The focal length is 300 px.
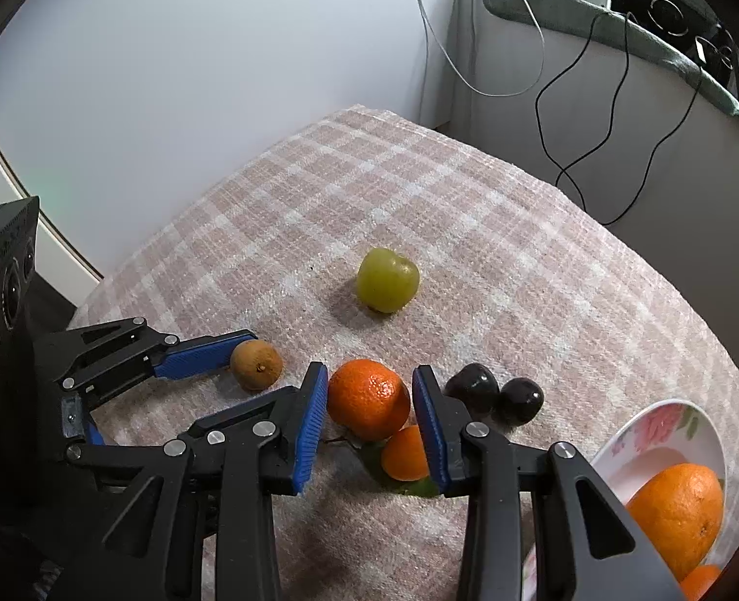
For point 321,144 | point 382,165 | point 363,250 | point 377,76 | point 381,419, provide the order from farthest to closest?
point 377,76, point 321,144, point 382,165, point 363,250, point 381,419

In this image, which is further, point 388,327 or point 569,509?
point 388,327

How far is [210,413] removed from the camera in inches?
5.40

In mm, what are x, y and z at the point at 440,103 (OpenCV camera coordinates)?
(131, -358, 450)

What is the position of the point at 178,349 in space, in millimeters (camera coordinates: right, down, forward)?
(-93, 24, 124)

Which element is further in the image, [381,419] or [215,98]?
[215,98]

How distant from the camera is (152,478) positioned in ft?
0.163

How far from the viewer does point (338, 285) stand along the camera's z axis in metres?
0.174

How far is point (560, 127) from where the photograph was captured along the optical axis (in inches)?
13.27

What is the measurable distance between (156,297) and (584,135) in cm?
55.8

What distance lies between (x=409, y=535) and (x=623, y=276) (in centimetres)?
21.9

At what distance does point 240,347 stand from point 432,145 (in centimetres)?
22.8

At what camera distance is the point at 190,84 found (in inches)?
6.94

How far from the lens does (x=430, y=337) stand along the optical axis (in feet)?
0.510

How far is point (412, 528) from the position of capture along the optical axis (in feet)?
0.347

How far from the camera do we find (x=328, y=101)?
0.982 feet

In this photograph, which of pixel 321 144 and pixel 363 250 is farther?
pixel 321 144

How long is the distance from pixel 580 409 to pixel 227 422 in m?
0.172

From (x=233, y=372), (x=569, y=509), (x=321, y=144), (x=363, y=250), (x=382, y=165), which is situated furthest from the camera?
(x=321, y=144)

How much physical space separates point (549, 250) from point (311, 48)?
305 millimetres

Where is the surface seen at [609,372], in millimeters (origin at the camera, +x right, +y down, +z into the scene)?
(143, 43, 133)

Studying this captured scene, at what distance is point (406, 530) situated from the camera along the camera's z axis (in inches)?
4.15

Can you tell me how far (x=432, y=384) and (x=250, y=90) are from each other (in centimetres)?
29.9
